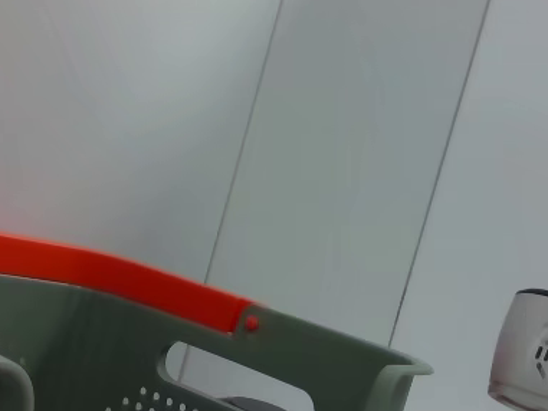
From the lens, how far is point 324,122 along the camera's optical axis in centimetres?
78.3

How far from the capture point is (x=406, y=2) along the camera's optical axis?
0.845 metres

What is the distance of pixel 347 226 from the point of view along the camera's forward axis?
85.9 centimetres

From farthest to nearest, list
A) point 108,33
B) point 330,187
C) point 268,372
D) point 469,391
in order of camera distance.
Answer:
point 469,391 → point 330,187 → point 108,33 → point 268,372

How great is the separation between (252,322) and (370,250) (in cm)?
42.3

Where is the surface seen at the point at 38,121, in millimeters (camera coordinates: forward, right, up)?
(529, -143, 51)

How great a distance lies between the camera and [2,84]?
1.649ft

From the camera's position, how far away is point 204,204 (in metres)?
0.676

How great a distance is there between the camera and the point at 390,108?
869mm

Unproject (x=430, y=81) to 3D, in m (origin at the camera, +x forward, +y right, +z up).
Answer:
(0.921, 0.160, 0.127)

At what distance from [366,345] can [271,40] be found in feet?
1.041

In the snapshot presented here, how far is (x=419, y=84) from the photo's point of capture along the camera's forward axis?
0.905m

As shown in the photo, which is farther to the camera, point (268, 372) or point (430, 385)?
point (430, 385)

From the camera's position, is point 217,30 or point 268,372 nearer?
point 268,372

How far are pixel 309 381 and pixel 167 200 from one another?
0.713 ft

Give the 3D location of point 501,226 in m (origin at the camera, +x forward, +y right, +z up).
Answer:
(0.957, 0.242, -0.023)

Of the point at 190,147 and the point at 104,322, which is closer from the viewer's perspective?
the point at 104,322

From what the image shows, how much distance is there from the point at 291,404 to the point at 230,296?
36.1 cm

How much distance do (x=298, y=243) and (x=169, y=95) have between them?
23.2cm

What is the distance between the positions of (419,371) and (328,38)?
0.415 meters

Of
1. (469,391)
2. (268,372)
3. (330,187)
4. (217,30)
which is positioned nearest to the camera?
(268,372)

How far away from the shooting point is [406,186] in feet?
3.075

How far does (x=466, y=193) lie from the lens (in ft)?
3.210
